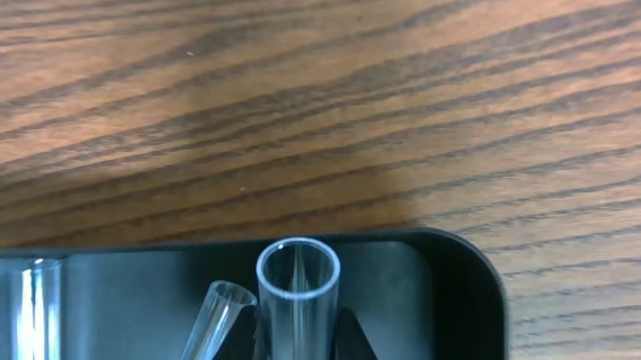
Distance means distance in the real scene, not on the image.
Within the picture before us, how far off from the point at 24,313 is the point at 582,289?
19.7 centimetres

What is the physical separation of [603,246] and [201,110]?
146mm

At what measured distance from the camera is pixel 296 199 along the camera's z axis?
0.489 feet

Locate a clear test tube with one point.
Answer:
(298, 304)

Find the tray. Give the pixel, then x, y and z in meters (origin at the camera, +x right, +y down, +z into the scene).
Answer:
(464, 313), at (0.042, 0.040, 0.127)

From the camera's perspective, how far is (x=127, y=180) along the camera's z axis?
5.94 inches

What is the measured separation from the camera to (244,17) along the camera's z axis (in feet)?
0.496

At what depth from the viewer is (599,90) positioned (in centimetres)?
14.8

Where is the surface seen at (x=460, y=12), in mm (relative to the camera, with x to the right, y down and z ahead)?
(47, -56, 149)

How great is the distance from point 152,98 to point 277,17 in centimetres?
5.2

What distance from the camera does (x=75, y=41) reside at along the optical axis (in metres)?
0.153

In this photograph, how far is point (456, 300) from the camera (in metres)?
0.133

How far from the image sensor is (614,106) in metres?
0.147

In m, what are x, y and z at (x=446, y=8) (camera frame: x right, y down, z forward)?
(0.042, -0.058, 0.149)

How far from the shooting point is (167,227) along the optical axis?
150mm

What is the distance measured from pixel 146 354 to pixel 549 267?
146 mm
